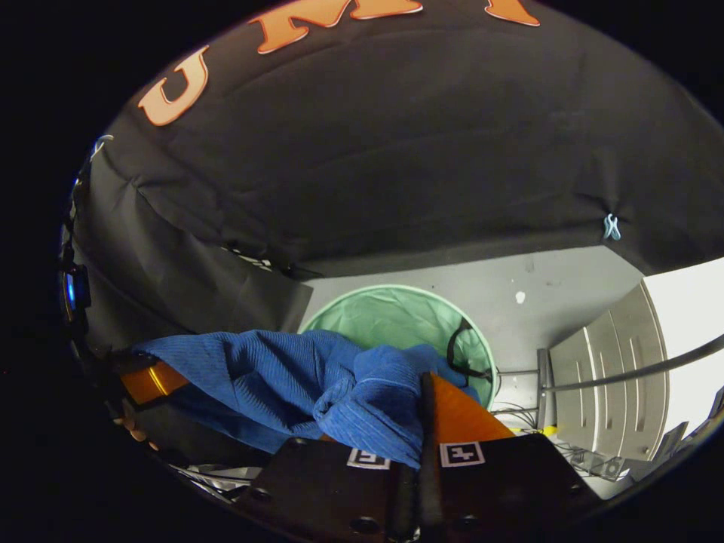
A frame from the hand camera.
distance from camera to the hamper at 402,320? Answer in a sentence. From where the picture was taken, the hamper at 402,320 is about 21.6 inches away.
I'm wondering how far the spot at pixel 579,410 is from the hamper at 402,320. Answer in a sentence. The real-world distance between the hamper at 402,320 and the spot at pixel 579,410 is approximately 22.4 inches.
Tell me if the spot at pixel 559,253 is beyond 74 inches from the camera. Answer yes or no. no
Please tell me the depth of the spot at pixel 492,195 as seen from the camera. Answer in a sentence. The camera is separated from the spot at pixel 492,195 by 25.2 inches.
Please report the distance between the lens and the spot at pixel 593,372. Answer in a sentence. The estimated depth of the spot at pixel 593,372 from the camera is 12.5 inches.
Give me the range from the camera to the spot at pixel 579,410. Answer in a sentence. The distance between the lens and the spot at pixel 579,410 is 12.7 inches.
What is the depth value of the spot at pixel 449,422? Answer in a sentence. Along the camera's viewing axis, the spot at pixel 449,422 is 3.0 inches out.
